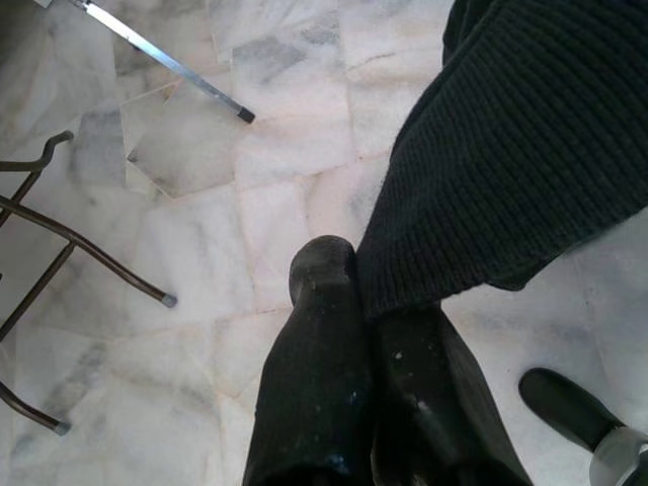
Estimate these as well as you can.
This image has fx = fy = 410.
Is pixel (152, 258) in excess of 500 mm from the lens? Answer yes or no.
Answer:
yes
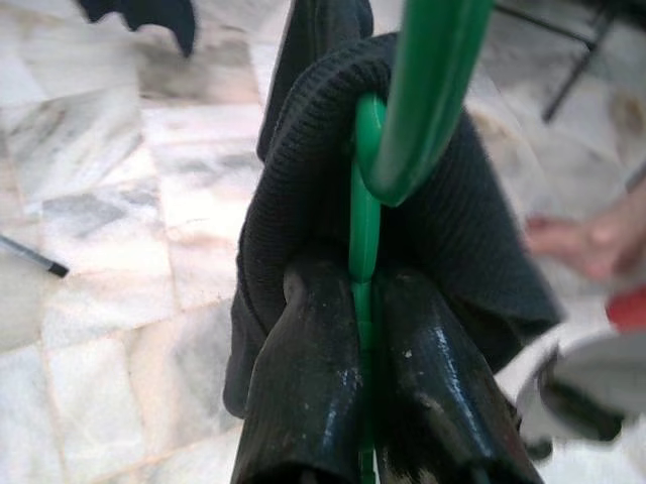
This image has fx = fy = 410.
Is pixel (91, 394) in excess of 1000 mm from the lens? Answer yes or no.
Answer:
no
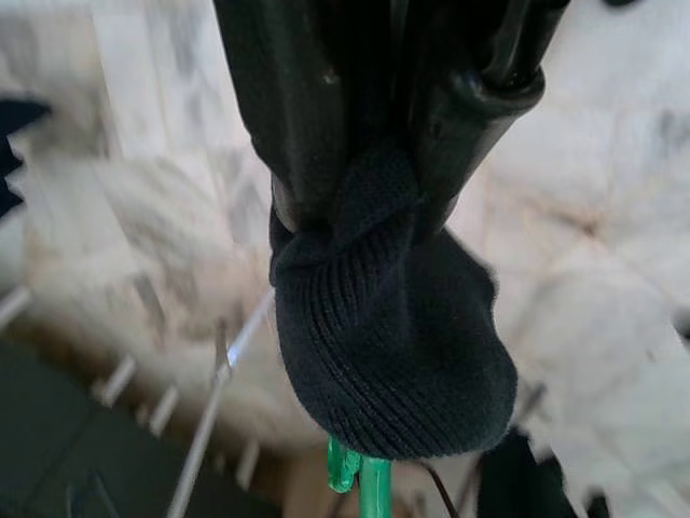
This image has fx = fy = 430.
Is pixel (541, 146) in excess of 2000 mm from the lens? Answer yes or no.
Answer:
no
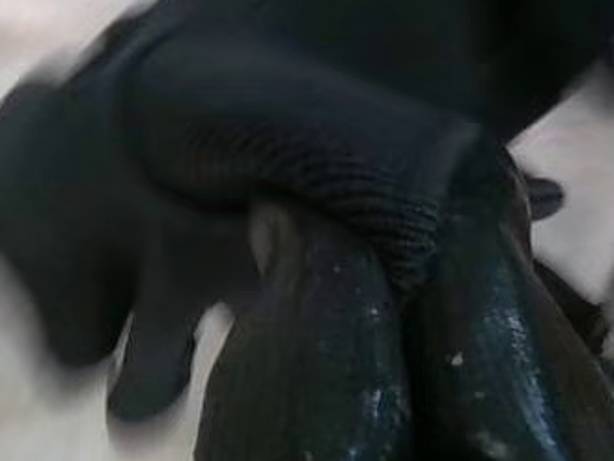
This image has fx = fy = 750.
Is pixel (359, 316) in excess of 40 mm from the lens? Answer yes or no.
Answer:
yes
